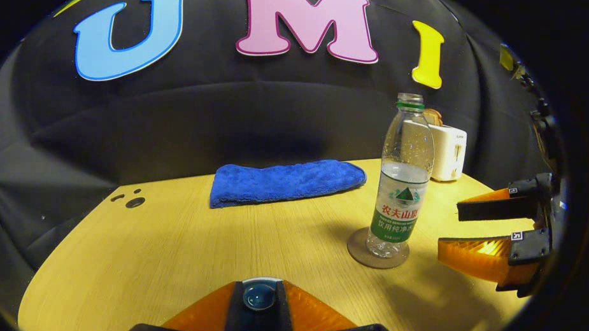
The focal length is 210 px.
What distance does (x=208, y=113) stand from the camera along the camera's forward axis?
41.8 cm

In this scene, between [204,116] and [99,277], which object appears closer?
[99,277]

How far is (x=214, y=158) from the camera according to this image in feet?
1.586

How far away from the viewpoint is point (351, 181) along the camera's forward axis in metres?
0.414

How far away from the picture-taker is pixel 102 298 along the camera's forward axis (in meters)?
0.113

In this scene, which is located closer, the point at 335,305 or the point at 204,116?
the point at 335,305

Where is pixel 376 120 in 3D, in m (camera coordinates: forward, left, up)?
(0.535, -0.232, 0.148)

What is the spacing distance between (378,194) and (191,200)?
363mm

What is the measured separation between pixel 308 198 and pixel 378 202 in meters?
0.192

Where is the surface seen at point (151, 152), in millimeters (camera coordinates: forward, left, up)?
(424, 355, 52)

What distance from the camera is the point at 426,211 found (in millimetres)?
340

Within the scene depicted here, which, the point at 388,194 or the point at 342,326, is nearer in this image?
the point at 342,326

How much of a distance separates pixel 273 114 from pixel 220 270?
1.251 feet

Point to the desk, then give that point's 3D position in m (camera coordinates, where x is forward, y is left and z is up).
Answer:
[179, 245], at (0.251, 0.173, -0.136)

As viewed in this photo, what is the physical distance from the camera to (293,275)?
21.1 centimetres

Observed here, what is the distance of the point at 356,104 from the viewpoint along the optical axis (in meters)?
0.496

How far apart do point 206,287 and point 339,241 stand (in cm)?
19.5

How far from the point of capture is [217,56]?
0.359 metres
